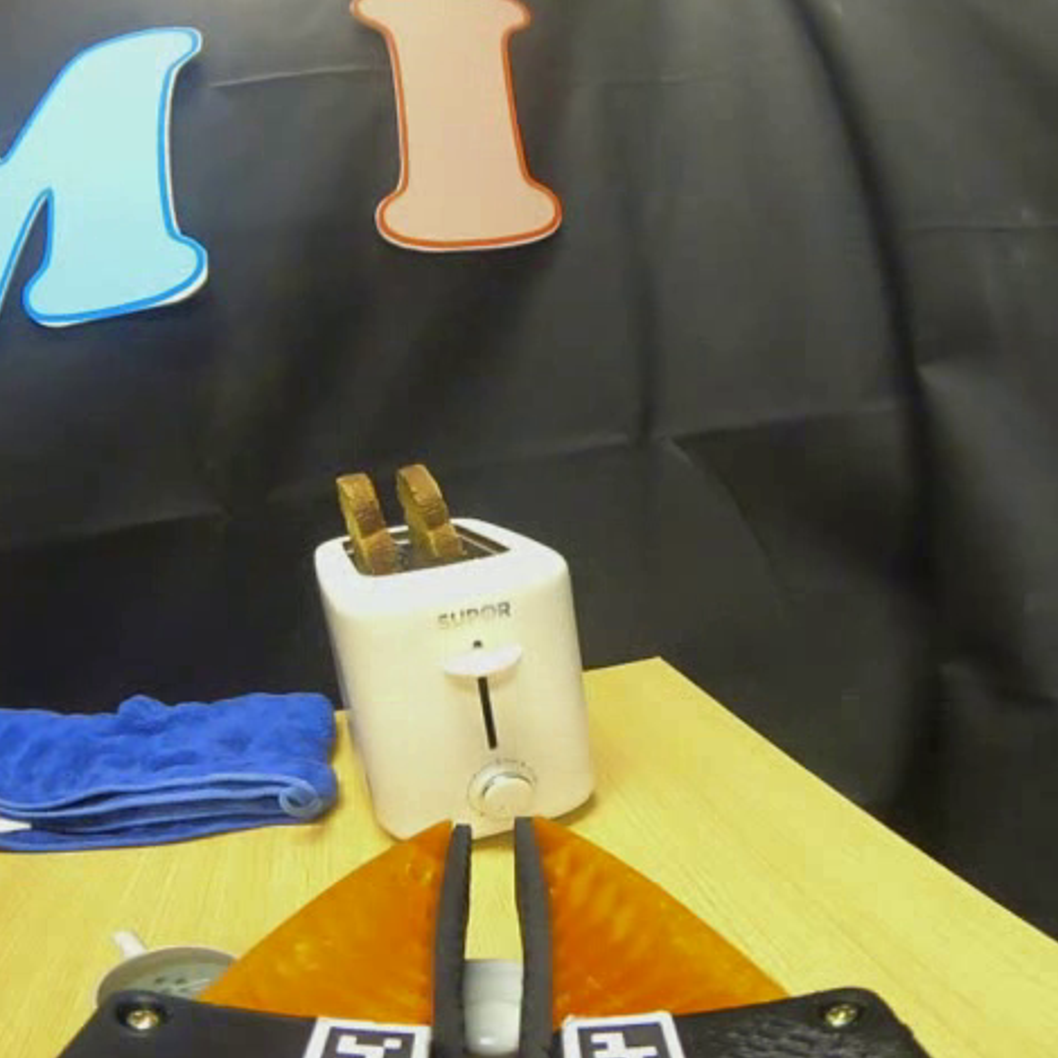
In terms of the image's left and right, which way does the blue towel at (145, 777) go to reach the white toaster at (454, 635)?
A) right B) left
A
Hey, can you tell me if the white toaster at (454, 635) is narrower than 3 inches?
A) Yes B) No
B
